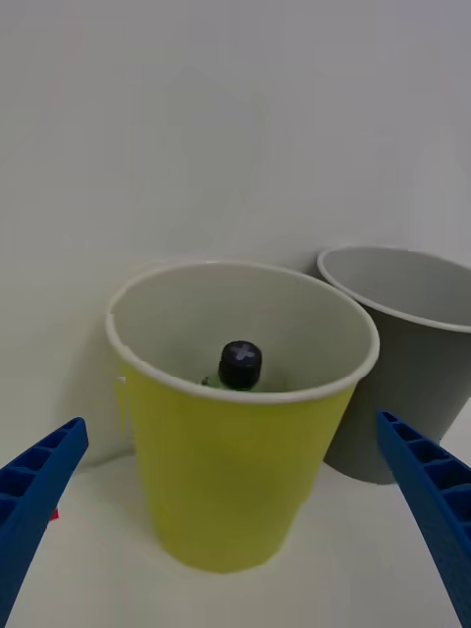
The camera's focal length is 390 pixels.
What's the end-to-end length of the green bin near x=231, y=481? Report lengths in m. 0.254 m
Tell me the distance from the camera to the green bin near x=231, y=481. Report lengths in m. 0.268 m
